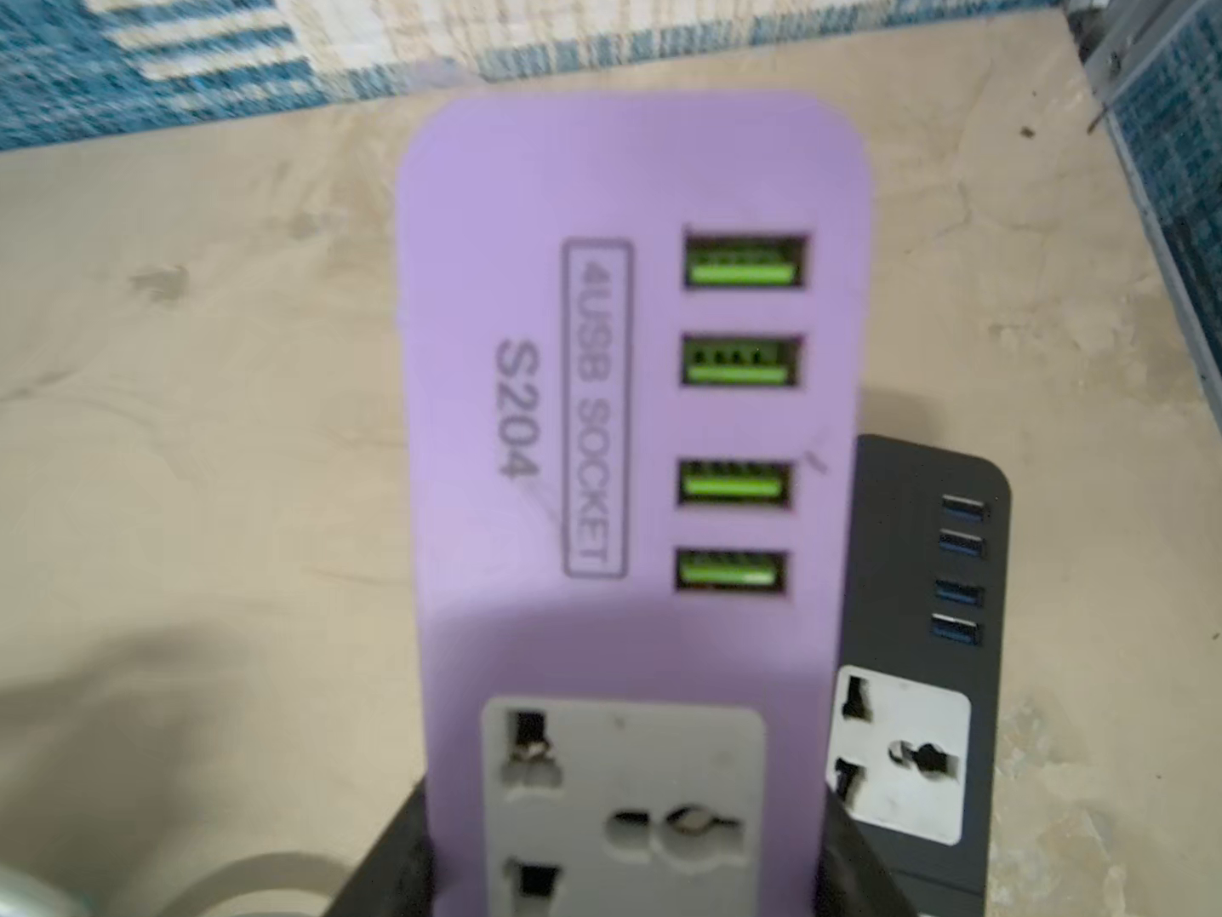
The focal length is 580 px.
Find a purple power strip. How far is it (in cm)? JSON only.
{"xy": [555, 194], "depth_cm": 5.7}
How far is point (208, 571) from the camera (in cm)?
19.6
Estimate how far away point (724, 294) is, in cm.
5.7
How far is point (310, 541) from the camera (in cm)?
19.8
